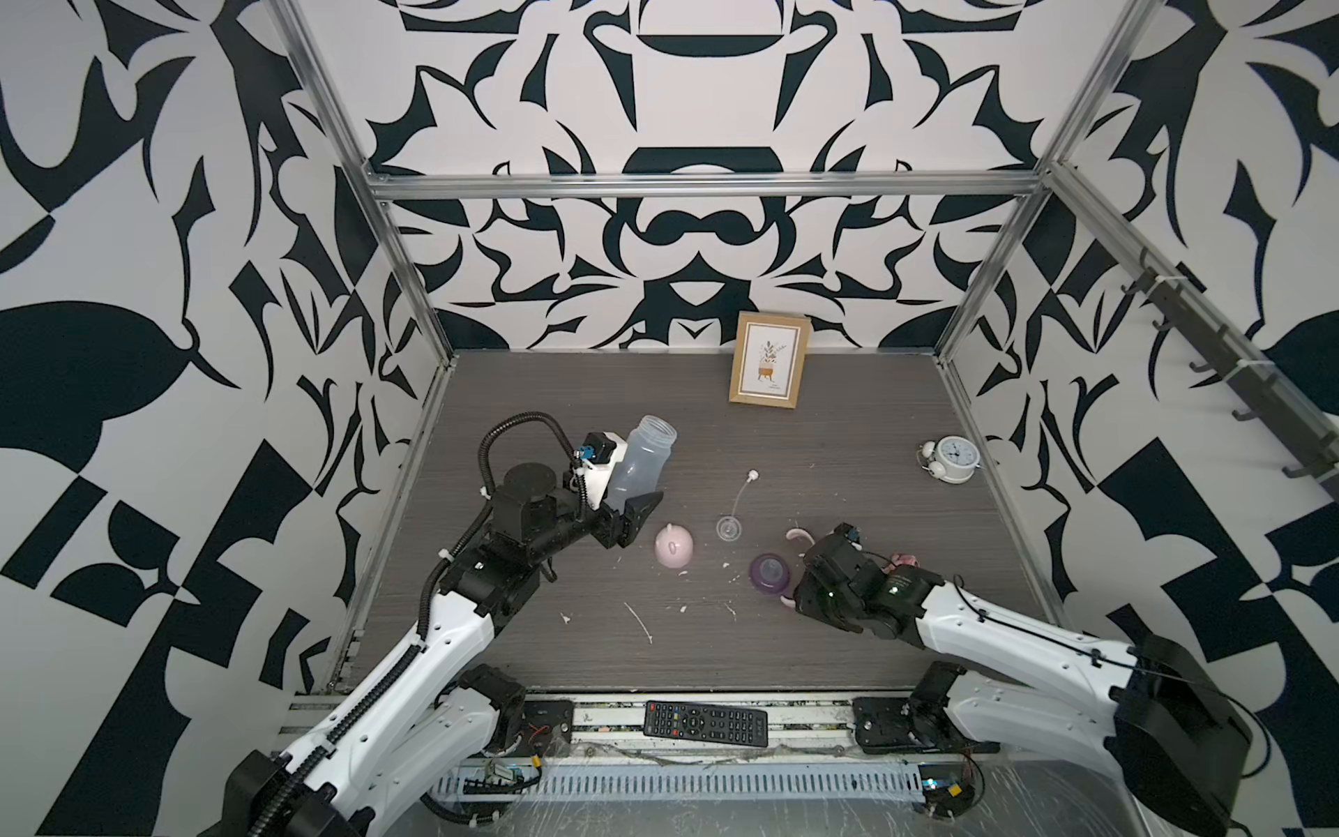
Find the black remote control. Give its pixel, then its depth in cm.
(723, 725), 74.5 cm
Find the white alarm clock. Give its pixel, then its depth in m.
(954, 458), 0.999 m
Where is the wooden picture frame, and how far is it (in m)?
(770, 349), 1.091 m
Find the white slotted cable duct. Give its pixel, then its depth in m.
(881, 780), 0.718 m
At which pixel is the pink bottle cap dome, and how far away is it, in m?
(674, 545), 0.882 m
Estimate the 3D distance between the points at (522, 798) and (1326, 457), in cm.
97.4
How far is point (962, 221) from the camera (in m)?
1.027
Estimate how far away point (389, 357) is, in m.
1.053
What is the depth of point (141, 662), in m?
0.546
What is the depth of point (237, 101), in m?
0.681
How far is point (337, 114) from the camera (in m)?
0.842
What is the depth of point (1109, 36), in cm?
77.7
